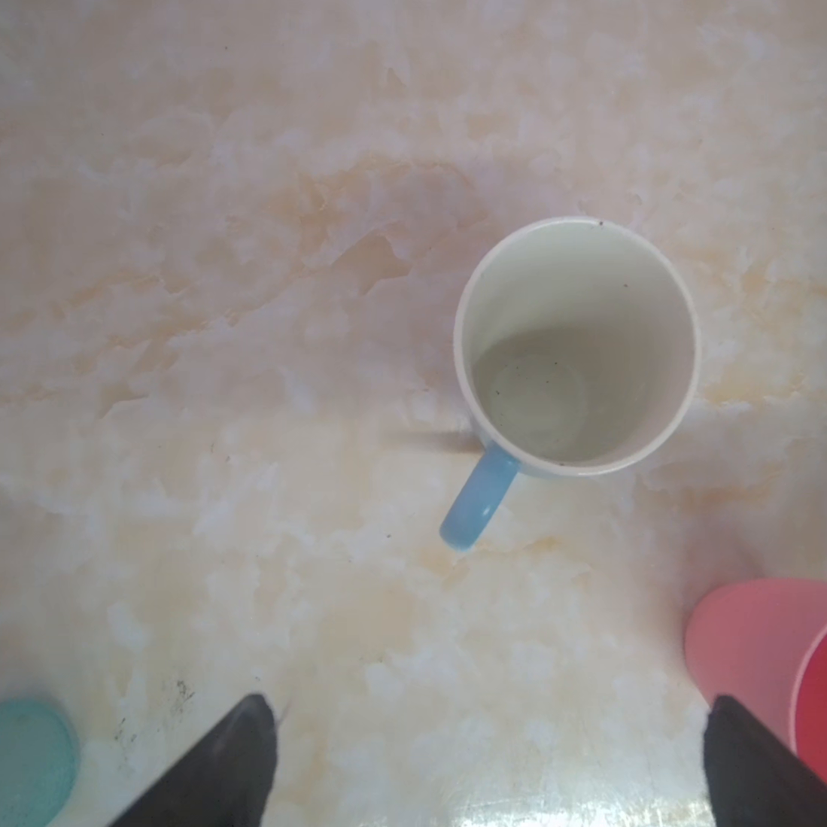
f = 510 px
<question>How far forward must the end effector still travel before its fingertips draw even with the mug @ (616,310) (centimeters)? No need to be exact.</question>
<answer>~15 cm</answer>
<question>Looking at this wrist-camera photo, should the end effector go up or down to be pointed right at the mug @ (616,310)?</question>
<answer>Up</answer>
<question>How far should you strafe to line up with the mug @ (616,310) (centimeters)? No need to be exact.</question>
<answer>5 cm right</answer>
